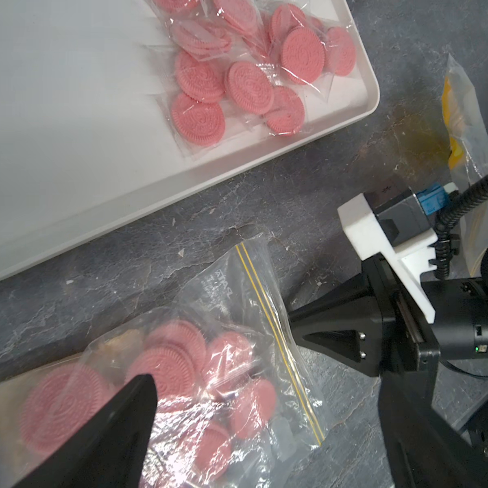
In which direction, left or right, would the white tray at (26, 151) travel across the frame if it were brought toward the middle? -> right
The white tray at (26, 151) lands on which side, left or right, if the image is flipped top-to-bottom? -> left
